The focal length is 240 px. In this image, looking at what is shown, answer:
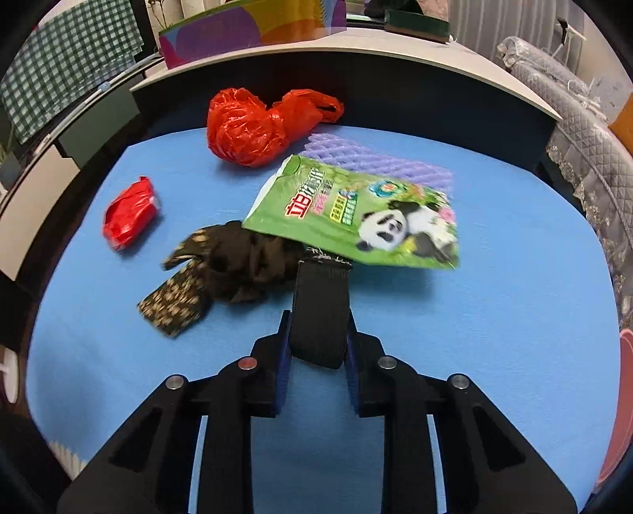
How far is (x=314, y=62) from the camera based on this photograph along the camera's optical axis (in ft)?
0.59

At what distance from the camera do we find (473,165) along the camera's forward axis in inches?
7.66

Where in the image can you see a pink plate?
(621,415)

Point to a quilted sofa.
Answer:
(586, 138)

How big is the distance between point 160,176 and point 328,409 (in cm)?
28.5

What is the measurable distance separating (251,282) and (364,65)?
0.22 meters

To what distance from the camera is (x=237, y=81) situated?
21.4 cm

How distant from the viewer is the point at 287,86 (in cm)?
21.2

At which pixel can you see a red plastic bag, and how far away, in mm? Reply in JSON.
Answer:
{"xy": [253, 127], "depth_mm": 183}

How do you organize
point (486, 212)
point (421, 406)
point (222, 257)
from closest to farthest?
point (421, 406) < point (222, 257) < point (486, 212)

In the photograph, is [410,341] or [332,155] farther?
[332,155]

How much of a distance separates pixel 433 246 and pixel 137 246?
0.23m

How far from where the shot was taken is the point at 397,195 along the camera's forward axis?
145mm

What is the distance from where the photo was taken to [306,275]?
0.383ft

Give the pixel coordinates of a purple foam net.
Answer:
[356, 158]

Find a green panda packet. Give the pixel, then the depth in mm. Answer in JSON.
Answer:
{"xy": [356, 214], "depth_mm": 141}

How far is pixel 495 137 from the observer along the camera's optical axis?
0.18m

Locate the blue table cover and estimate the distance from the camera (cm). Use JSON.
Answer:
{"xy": [495, 316], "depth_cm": 12.9}

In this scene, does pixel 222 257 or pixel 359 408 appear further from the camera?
pixel 222 257

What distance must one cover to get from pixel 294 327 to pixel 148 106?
40.2 cm

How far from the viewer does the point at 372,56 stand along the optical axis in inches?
6.38

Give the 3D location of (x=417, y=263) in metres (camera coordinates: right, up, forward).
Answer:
(0.050, -0.002, 0.114)

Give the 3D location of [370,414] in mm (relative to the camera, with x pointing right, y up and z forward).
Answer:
(17, -49, 65)
